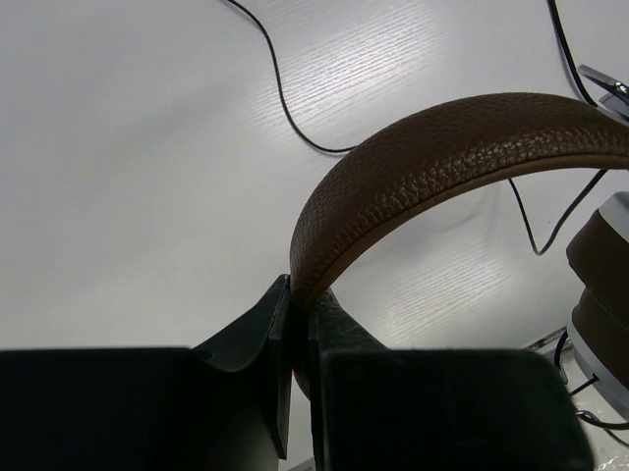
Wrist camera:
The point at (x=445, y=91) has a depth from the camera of 0.338 m.
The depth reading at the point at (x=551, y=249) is 0.356 m.
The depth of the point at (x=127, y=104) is 0.317 m.
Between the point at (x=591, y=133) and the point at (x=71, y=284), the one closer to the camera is the point at (x=591, y=133).
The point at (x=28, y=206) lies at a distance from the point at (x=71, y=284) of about 0.073 m.
